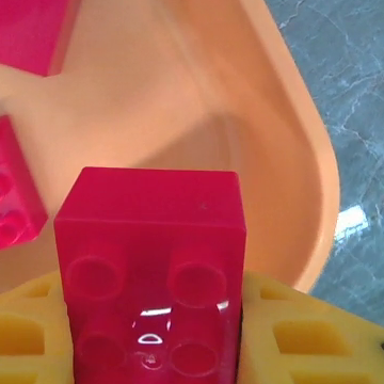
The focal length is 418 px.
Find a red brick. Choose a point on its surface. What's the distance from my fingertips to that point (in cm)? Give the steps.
Where the fingertips would meet: at (163, 295), depth: about 9.3 cm
Red brick: at (149, 249), depth: about 6.5 cm
Ahead = object depth - fingertip depth = 6.5 - 9.3 = -2.8 cm
Right of the fingertips: about -0.2 cm
Down from the fingertips: about -1.8 cm
Distance = sqrt(ahead^2 + right^2 + down^2) = sqrt((-2.8)^2 + (-0.2)^2 + (-1.8)^2) = 3.3 cm
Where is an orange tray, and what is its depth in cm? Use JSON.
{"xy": [318, 174], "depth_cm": 11.9}
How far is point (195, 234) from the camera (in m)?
0.064
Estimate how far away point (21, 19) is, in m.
0.130
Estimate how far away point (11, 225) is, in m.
0.158
